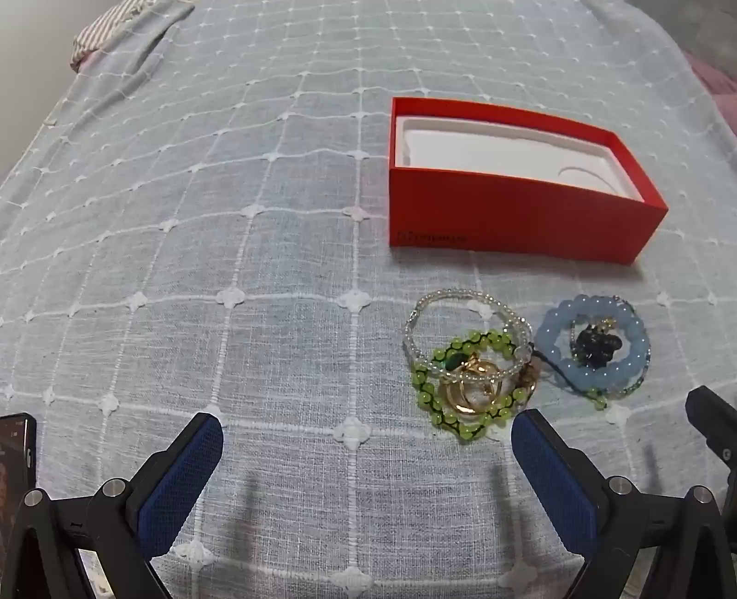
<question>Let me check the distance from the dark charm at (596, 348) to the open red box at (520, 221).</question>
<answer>8 centimetres</answer>
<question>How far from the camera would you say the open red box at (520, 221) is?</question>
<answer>18 centimetres</answer>
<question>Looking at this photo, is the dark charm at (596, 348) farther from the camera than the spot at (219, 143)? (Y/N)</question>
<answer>N</answer>
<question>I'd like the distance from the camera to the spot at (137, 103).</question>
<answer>40 centimetres</answer>
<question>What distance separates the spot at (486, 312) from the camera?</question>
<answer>18 centimetres</answer>
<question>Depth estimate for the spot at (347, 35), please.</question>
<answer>45 centimetres</answer>
